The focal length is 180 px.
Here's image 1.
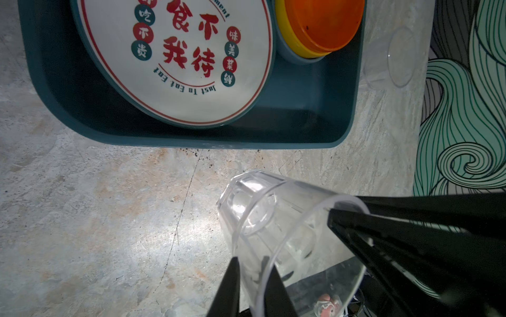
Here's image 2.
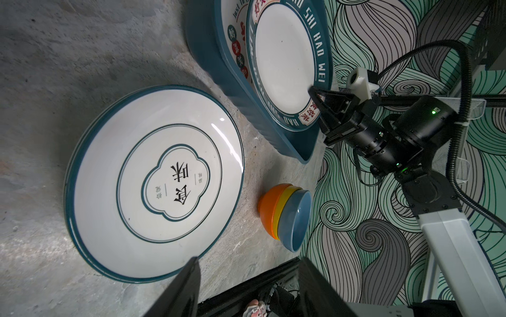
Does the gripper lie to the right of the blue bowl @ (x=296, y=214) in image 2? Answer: no
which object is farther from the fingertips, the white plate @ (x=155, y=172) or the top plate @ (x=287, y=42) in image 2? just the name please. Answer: the top plate
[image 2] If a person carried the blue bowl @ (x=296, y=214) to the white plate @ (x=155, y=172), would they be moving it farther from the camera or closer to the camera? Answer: closer
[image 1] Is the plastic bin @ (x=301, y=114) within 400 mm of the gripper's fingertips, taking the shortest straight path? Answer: yes
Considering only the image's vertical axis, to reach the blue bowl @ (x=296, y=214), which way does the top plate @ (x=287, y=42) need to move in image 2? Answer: down
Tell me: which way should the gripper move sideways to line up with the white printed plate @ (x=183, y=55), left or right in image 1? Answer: left
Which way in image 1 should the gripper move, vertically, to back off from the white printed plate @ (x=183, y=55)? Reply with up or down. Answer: down
